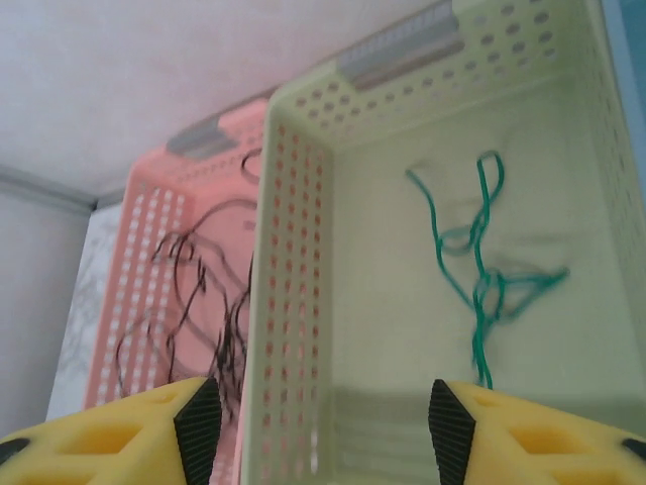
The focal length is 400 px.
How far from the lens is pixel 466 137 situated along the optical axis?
0.286 metres

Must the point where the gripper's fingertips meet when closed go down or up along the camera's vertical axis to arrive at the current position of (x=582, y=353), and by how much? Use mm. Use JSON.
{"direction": "down", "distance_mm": 23}

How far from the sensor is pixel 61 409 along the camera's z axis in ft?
1.835

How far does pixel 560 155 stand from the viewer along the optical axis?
0.804ft

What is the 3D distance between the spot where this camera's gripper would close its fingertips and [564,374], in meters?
0.185

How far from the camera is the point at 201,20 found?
299 millimetres

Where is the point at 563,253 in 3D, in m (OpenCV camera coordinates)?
(0.141, 0.004, 0.232)

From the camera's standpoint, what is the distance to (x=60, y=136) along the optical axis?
1.600ft

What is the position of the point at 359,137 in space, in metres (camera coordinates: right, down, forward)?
(0.031, -0.090, 0.334)

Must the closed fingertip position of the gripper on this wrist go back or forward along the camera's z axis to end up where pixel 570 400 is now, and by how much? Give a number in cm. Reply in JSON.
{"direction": "forward", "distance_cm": 12.0}

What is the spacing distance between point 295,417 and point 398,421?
69mm

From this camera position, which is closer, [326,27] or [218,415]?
[218,415]

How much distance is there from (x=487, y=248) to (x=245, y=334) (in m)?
0.225

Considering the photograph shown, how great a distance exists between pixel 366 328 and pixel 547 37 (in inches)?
8.64

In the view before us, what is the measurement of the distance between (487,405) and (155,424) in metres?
0.060

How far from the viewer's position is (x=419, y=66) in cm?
26.4

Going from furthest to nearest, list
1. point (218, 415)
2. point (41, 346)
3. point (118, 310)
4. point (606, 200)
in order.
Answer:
point (41, 346) → point (118, 310) → point (606, 200) → point (218, 415)

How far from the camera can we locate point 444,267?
10.74 inches

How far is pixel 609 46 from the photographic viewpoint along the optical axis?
0.172 metres

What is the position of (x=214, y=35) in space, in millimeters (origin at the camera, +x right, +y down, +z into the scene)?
(-86, -166, 313)

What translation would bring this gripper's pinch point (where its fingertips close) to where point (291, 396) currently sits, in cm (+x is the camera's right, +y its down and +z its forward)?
(-2.2, 6.6, 17.5)

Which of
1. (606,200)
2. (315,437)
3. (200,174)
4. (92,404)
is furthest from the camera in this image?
(200,174)

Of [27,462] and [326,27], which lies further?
[326,27]

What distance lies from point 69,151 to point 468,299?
536 millimetres

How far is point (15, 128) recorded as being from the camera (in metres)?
0.474

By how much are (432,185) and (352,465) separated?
0.208 metres

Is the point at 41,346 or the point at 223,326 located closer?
the point at 223,326
